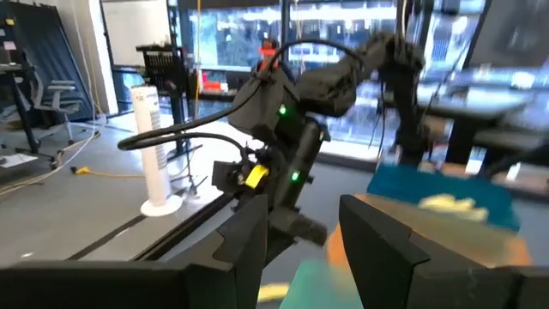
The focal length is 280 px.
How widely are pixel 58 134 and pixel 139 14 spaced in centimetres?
194.1

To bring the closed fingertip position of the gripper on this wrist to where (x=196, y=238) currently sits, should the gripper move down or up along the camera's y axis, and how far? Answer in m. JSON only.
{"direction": "down", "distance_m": 0.128}

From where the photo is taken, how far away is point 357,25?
3.12m

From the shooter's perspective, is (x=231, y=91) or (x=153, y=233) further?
(x=231, y=91)

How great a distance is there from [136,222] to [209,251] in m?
2.16

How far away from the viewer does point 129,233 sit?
72.02 inches

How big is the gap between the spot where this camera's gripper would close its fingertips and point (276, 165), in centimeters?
20.4

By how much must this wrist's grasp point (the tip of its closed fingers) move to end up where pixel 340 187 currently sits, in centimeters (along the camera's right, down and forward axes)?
(14.9, 5.6, 58.4)

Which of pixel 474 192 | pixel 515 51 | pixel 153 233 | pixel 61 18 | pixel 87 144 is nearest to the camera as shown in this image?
pixel 474 192

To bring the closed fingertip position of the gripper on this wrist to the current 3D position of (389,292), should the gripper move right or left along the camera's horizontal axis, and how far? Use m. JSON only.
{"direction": "right", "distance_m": 0.018}

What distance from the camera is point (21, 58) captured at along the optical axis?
2.34 meters

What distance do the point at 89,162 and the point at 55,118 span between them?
1195 mm

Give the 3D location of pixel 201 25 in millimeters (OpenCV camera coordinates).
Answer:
(-1031, -1791, 3749)

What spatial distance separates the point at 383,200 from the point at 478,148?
67.1 centimetres

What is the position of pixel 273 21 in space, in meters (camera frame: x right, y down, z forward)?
(-0.048, -1.678, 3.430)

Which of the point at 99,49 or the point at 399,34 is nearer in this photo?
the point at 399,34

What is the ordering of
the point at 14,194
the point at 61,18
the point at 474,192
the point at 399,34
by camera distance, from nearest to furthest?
the point at 399,34 → the point at 474,192 → the point at 14,194 → the point at 61,18

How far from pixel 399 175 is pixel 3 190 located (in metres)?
3.11

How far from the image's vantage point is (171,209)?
81.90 inches

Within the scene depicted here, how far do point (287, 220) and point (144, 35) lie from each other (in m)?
4.45

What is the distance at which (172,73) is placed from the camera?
2.32m

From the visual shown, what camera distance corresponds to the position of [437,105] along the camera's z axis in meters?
1.00

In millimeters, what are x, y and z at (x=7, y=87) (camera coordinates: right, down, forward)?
(-2615, -680, 2669)

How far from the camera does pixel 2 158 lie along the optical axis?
265.0 cm

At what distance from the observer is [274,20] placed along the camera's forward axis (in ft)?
11.23

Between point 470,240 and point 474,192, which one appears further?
point 474,192

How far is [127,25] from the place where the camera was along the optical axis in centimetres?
394.2
